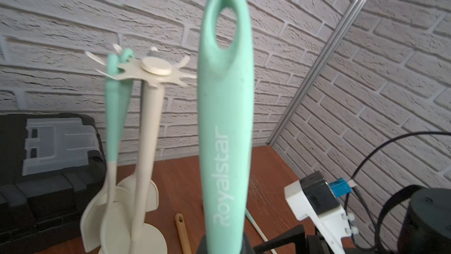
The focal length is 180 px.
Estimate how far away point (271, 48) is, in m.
0.581
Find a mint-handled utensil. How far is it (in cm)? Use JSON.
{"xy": [224, 66], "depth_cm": 4.7}
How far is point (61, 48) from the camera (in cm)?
34.0
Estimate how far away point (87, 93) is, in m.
0.408
